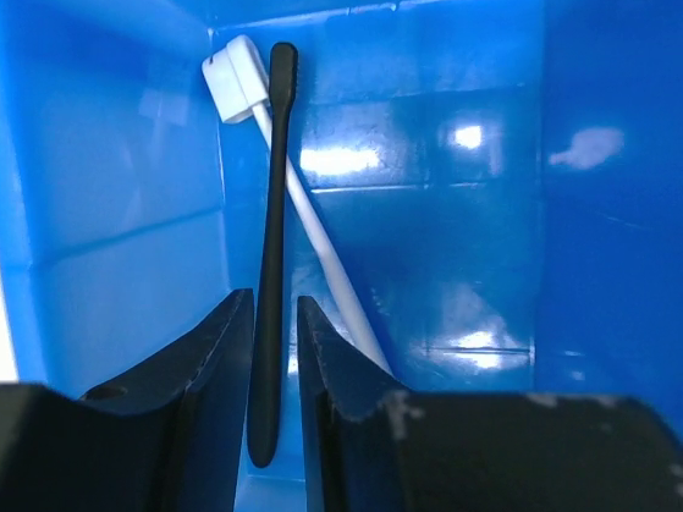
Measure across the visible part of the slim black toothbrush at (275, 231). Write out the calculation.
Real size ≈ 18.3 cm
Opposite edges: (260, 467), (288, 43)
Size in pixels = sqrt((288 - 260)^2 + (467 - 43)^2) = 425 px
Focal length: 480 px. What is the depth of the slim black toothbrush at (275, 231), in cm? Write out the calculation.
Distance = focal length * real size / size in pixels = 480 * 18.3 / 425 = 20.7 cm
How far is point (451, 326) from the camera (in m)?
0.194
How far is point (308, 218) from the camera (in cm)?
19.2
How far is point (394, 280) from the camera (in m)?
0.196
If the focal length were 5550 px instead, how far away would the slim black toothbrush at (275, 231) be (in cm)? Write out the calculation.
Distance = focal length * real size / size in pixels = 5550 * 18.3 / 425 = 239.0 cm
